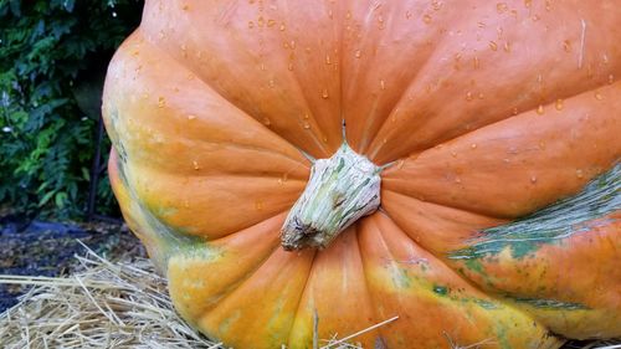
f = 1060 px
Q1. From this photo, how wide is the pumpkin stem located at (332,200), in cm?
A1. Roughly 7.6 cm.

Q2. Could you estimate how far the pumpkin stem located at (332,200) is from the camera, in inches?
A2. Approximately 51.1 in.

